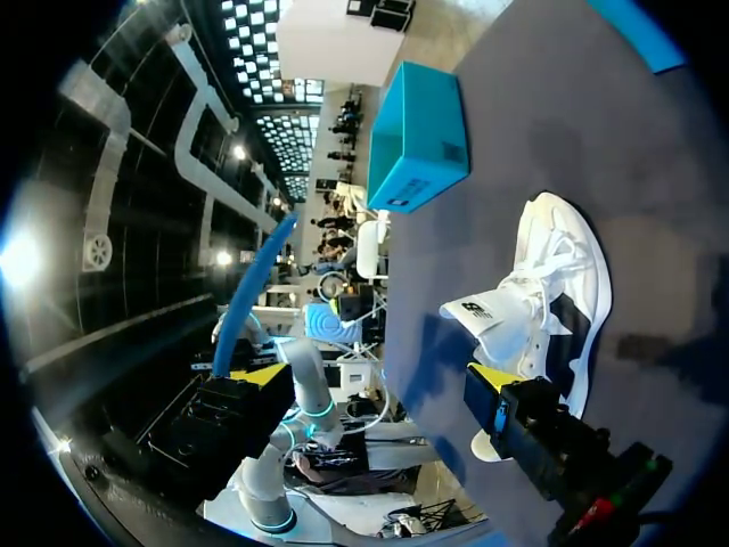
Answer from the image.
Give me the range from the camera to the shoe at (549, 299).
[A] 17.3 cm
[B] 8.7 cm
A
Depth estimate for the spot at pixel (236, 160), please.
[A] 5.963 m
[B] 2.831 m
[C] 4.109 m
A
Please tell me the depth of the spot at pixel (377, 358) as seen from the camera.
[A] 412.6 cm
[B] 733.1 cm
A
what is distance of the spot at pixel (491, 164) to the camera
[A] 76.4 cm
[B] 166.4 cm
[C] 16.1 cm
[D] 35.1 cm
D
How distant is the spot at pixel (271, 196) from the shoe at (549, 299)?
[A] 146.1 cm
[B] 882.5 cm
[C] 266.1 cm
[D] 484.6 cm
B
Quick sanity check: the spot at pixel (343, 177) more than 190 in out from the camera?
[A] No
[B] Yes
B
